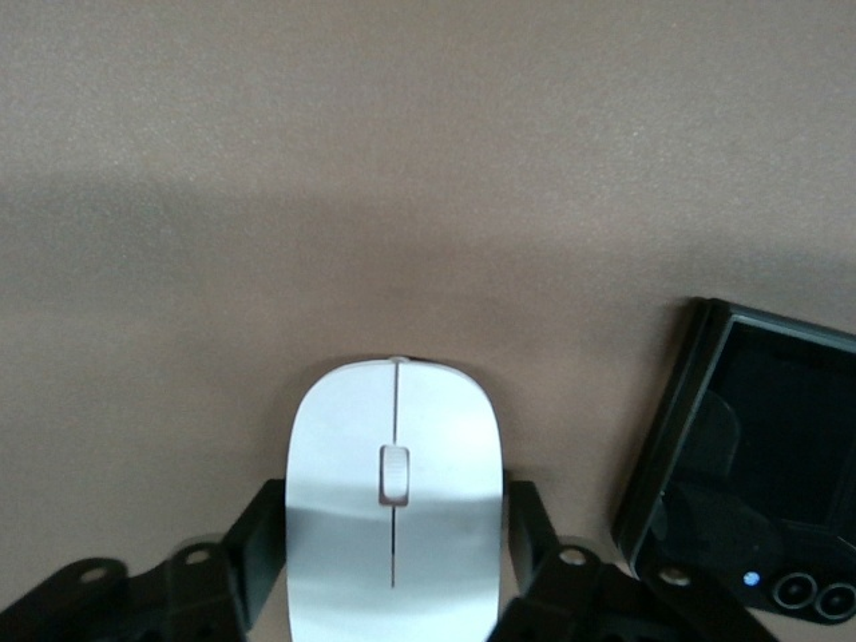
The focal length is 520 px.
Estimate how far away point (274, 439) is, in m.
0.149
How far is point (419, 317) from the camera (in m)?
0.142
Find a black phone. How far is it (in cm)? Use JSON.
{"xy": [741, 494], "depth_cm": 14.5}
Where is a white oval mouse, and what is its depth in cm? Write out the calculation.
Location: (393, 474)
Endpoints: (285, 500), (500, 500)
Span in the image = 500 - 285 = 215 px
Actual span ~ 5.5 cm
Depth = focal length * actual span / span in the image = 520 * 5.5 / 215 = 13.3 cm
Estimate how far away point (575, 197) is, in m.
0.136
